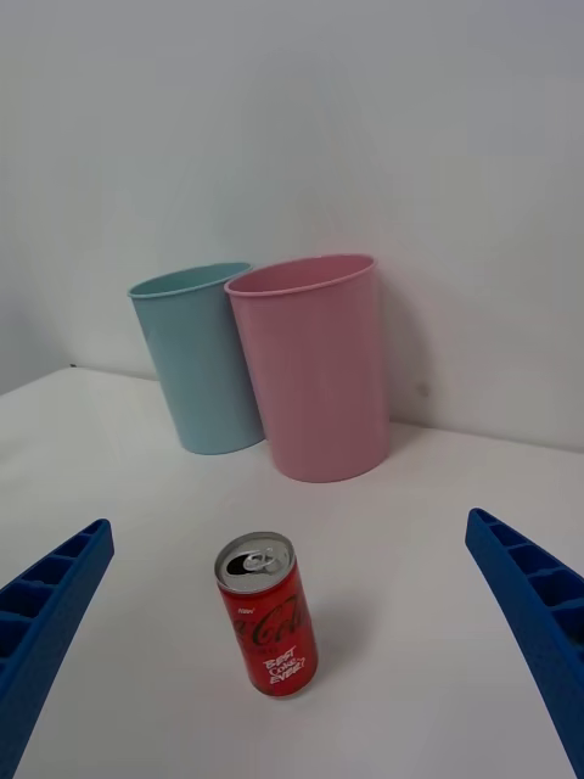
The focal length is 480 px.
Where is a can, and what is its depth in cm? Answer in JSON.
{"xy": [265, 629], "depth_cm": 29.1}
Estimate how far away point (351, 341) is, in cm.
46.9
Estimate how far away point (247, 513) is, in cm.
50.7
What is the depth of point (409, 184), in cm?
48.9
